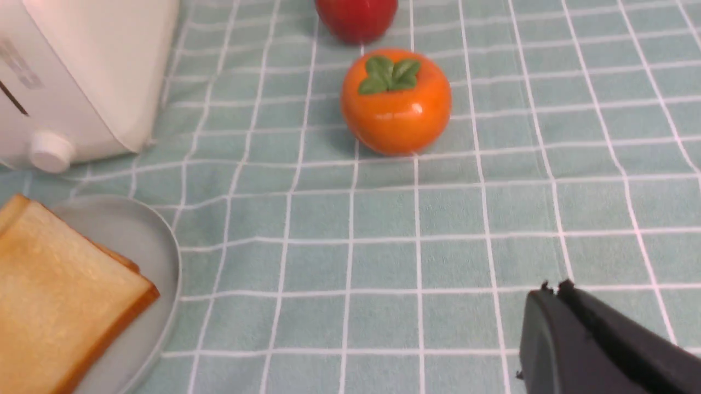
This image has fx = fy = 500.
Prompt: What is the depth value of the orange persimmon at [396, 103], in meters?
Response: About 0.352 meters

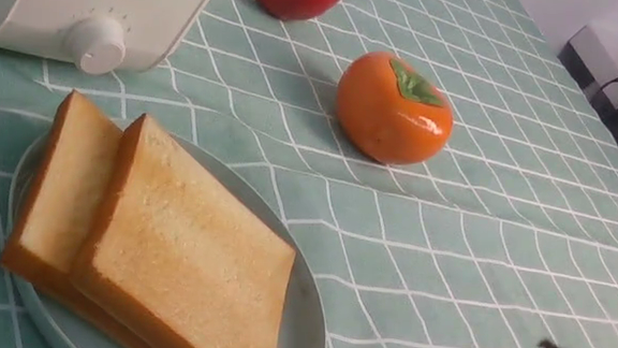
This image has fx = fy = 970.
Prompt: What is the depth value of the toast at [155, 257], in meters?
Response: About 0.436 meters

